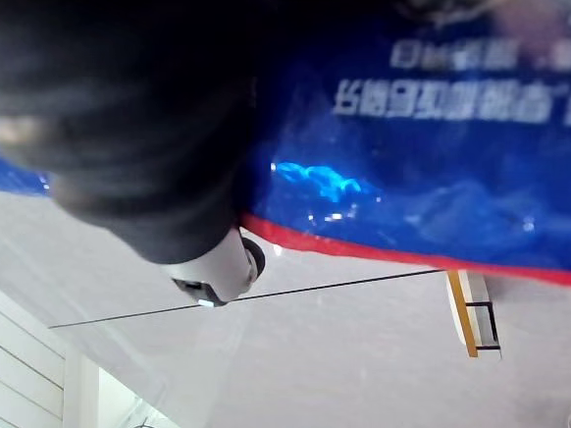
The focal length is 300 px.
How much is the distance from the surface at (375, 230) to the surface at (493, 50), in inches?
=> ~1.5 in
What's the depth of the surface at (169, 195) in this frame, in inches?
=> ~2.3 in
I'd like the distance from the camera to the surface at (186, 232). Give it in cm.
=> ~6.5 cm
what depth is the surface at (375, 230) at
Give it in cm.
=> ~6.9 cm
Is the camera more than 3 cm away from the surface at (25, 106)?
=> yep
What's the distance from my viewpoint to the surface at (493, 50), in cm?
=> ~5.6 cm
